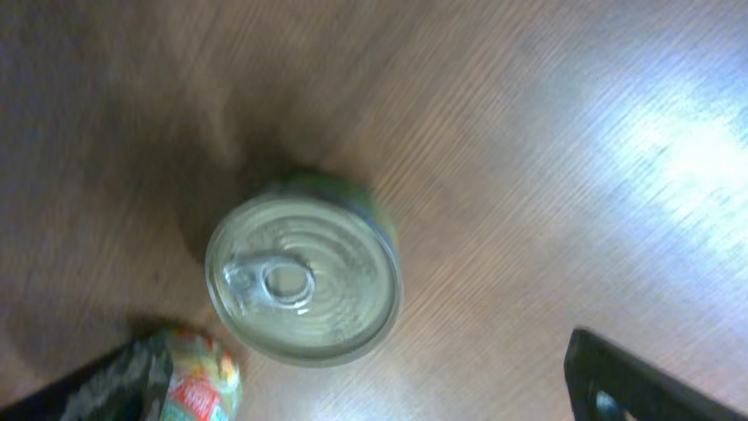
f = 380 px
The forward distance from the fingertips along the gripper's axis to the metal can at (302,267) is 4.9 cm.
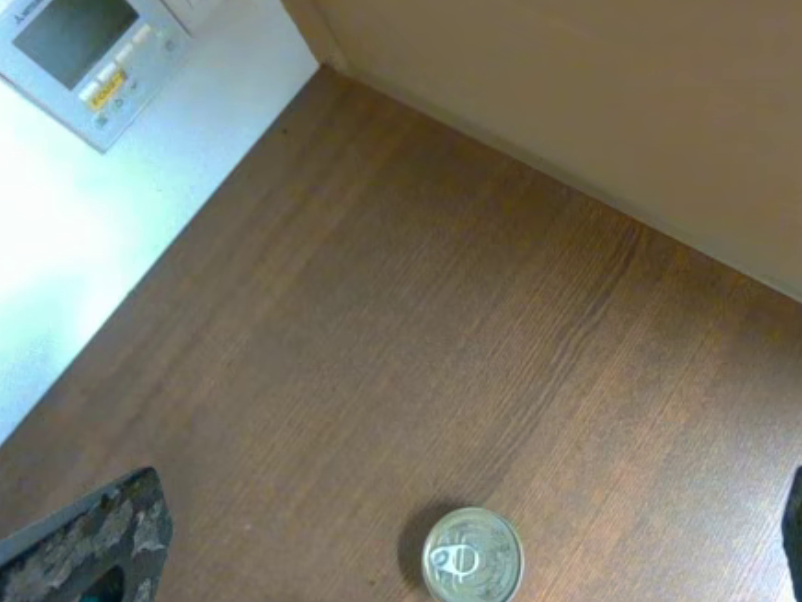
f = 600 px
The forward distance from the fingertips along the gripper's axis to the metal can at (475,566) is 24.2 cm.
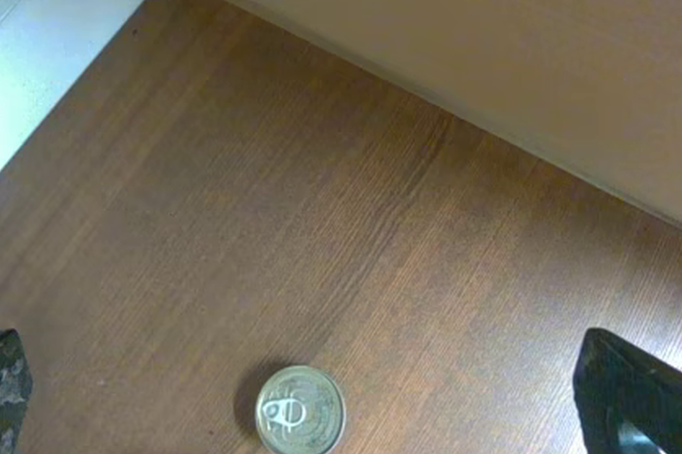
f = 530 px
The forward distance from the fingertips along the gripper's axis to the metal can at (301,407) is 24.7 cm.
